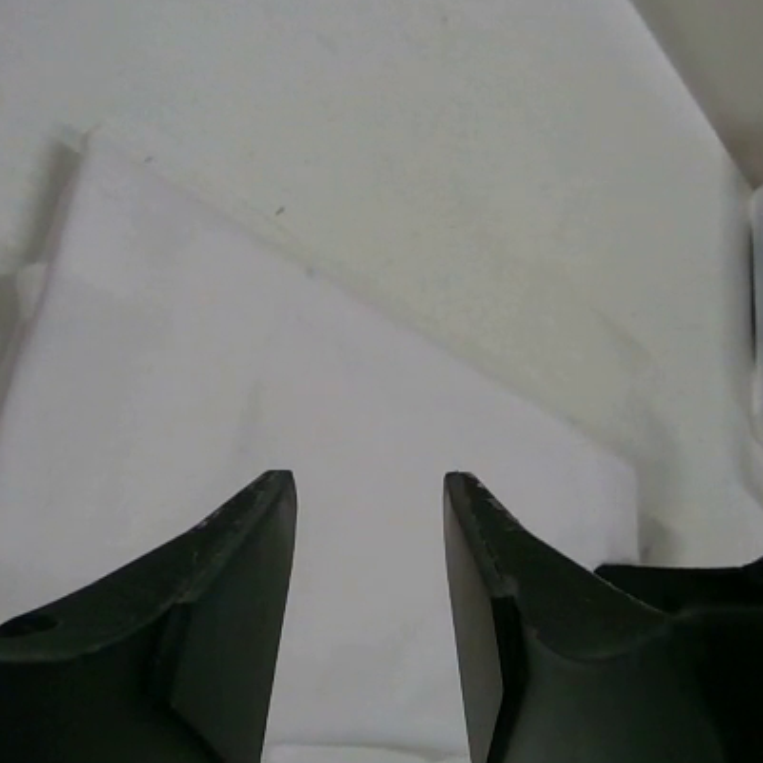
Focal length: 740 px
Is the gripper's aim off the white garment seen at (189, 366) by no more than 2 in? Reply YES or NO.
NO
How much more must the gripper move forward for its fingers to be level with the white garment seen at (189, 366)? In inches, please.
Approx. 3.3 in
